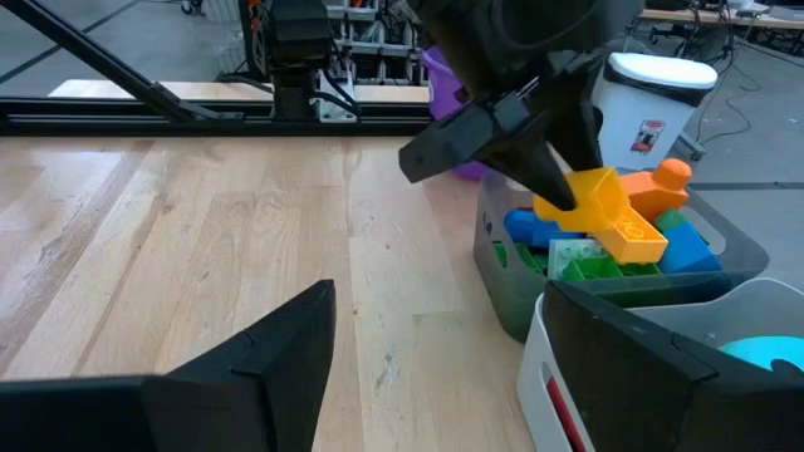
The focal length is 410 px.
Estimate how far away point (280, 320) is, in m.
0.08
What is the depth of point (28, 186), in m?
0.42
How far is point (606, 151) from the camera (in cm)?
194.2
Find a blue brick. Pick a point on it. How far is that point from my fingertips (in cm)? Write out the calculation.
Where the fingertips would meet: at (443, 298), depth: about 10.9 cm
Blue brick: at (687, 258), depth: about 28.5 cm
Forward = object depth - fingertip depth = 28.5 - 10.9 = 17.6 cm
Right of the fingertips: about 18.9 cm
Down from the fingertips: about 0.2 cm
Total distance = sqrt(forward^2 + right^2 + down^2) = sqrt(17.6^2 + 18.9^2 + 0.2^2) = 25.8 cm
